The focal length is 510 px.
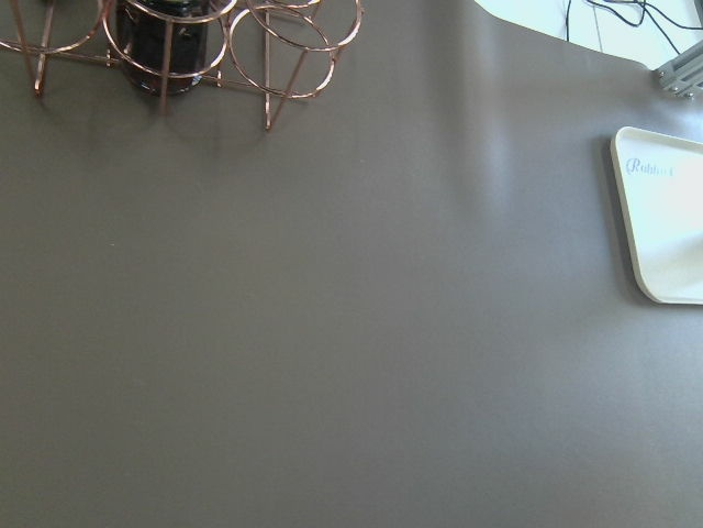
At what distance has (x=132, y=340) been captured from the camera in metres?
0.360

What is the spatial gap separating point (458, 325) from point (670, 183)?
0.388 m

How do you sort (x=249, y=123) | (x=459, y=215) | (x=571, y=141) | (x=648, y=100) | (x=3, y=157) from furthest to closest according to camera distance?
(x=648, y=100)
(x=571, y=141)
(x=459, y=215)
(x=249, y=123)
(x=3, y=157)

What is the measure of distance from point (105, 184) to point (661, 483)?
0.584 meters

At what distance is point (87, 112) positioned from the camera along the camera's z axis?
39.1 centimetres

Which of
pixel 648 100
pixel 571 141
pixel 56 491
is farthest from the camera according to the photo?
pixel 648 100

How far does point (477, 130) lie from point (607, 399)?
1.005ft

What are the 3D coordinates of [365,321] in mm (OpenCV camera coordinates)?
(11, 46, 433)

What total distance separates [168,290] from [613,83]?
0.604 meters

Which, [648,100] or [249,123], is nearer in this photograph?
[249,123]

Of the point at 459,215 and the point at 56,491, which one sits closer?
the point at 56,491

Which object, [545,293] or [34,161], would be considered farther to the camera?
[545,293]

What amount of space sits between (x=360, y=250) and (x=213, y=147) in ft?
0.494

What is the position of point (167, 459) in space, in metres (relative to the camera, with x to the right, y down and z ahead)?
(-0.126, 0.131, 0.349)

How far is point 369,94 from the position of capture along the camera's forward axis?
500 mm

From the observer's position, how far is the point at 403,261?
464 mm

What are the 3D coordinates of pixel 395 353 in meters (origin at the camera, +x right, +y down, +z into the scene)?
(0.037, 0.074, 0.436)

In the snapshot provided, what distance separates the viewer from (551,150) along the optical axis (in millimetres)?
578

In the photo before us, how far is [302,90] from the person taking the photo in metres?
0.471

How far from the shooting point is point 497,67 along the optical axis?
1.906ft

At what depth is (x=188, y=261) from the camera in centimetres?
39.0

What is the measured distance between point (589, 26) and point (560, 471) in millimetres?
669

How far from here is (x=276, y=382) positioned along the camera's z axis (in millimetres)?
391
